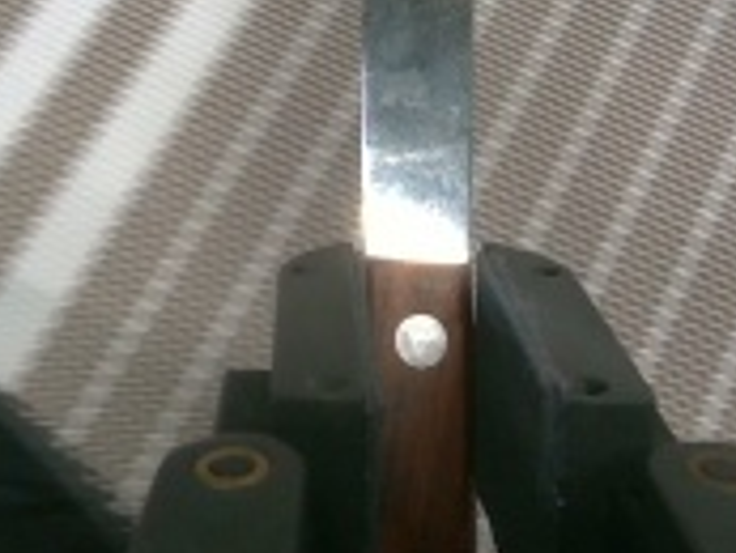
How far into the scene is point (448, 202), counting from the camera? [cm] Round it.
approx. 10 centimeters

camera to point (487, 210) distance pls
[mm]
approx. 159 millimeters

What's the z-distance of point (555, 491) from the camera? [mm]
approx. 74 millimeters

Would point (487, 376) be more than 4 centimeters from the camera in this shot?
yes

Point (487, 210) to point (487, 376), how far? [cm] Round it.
approx. 7 centimeters

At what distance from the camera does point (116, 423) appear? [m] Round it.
approx. 0.14 meters

